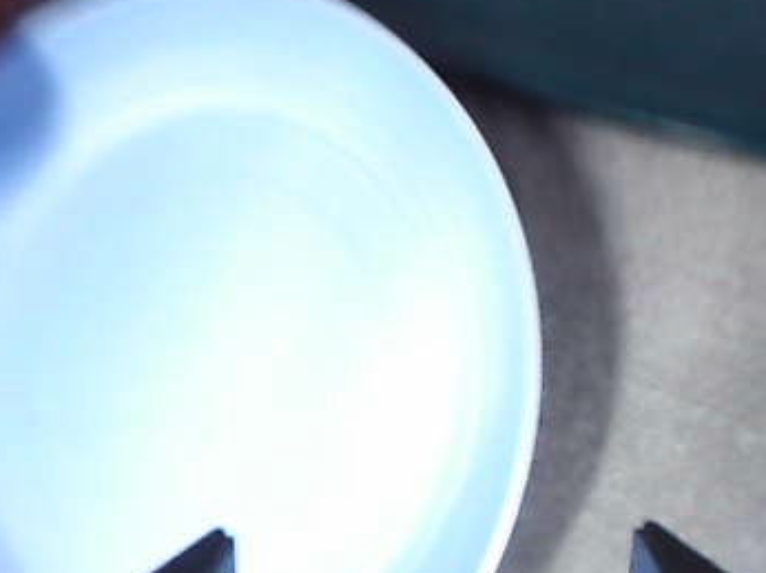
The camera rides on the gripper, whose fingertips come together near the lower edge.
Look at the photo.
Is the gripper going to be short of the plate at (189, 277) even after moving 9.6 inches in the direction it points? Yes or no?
No.
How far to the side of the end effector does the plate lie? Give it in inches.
The side-to-side move that centers the gripper on the plate is 2.6 inches to the left.
